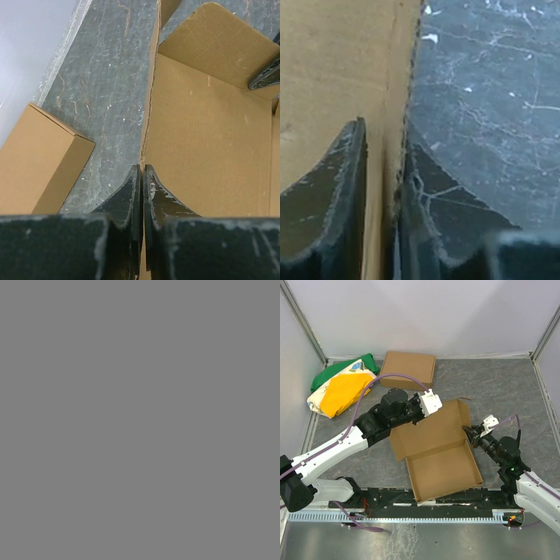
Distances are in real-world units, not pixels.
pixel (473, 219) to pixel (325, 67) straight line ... 9.0cm
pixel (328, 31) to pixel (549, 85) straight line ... 21.2cm
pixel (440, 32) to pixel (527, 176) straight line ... 11.3cm
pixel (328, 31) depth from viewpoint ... 15.4cm
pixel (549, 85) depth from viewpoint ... 33.7cm
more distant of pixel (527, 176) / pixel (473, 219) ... Pixel (527, 176)
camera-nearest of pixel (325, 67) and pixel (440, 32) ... Pixel (325, 67)
